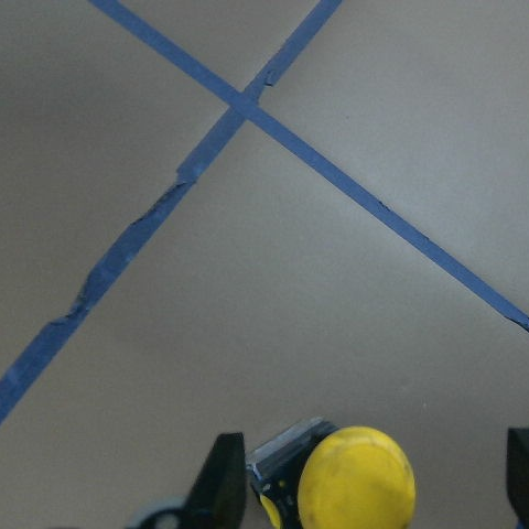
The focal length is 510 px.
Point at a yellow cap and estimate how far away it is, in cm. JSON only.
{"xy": [356, 485], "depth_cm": 17.8}
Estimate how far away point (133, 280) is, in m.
0.217
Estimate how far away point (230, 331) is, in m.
0.229
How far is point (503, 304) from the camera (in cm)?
29.5
